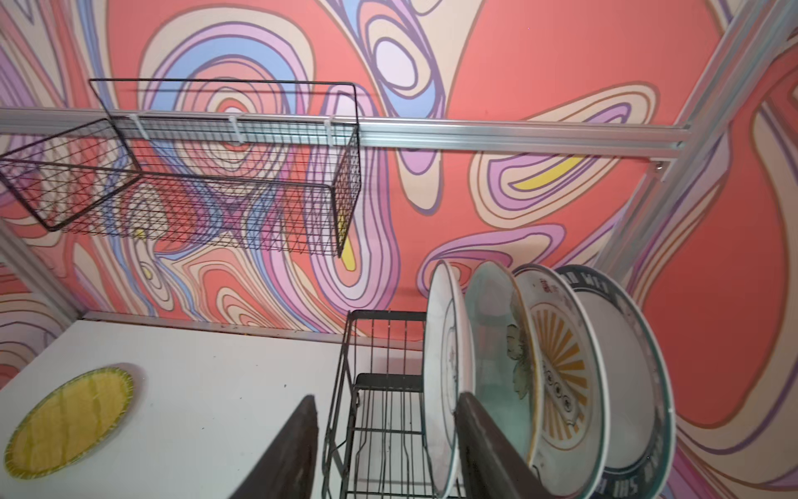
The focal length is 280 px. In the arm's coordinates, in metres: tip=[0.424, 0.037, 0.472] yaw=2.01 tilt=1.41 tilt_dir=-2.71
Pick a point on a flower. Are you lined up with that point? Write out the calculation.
Flower: pixel (514, 343)
Where the gripper would land if lowered straight down: below the image
Gap right in the image ≈ 0.117 m
Gap up in the image ≈ 0.114 m
Image right, in the arm's axes = (cos(yaw), sin(yaw)) = (cos(2.01), sin(2.01)) = (-0.425, 0.905)
Image up, in the arm's axes = (-sin(yaw), cos(yaw)) = (-0.905, -0.425)
Move = gap right × image right + gap up × image up = 0.117 × (-0.425, 0.905) + 0.114 × (-0.905, -0.425) = (-0.153, 0.057) m
Target = tip + move = (0.424, 0.037) + (-0.153, 0.057) = (0.271, 0.094) m
Distance to move = √((-0.153)² + 0.057²) = 0.163 m
Lined up (within 0.02 m)? 0.163 ≥ 0.02, so no
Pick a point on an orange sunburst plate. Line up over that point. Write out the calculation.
Orange sunburst plate: pixel (561, 345)
Where the gripper would land if lowered straight down: below the image
Gap right in the image ≈ 0.163 m
Gap up in the image ≈ 0.116 m
Image right, in the arm's axes = (cos(yaw), sin(yaw)) = (cos(2.01), sin(2.01)) = (-0.425, 0.905)
Image up, in the arm's axes = (-sin(yaw), cos(yaw)) = (-0.905, -0.425)
Move = gap right × image right + gap up × image up = 0.163 × (-0.425, 0.905) + 0.116 × (-0.905, -0.425) = (-0.174, 0.098) m
Target = tip + move = (0.424, 0.037) + (-0.174, 0.098) = (0.250, 0.135) m
Distance to move = √((-0.174)² + 0.098²) = 0.200 m
Lined up before moving (within 0.02 m)? 0.200 ≥ 0.02, so no
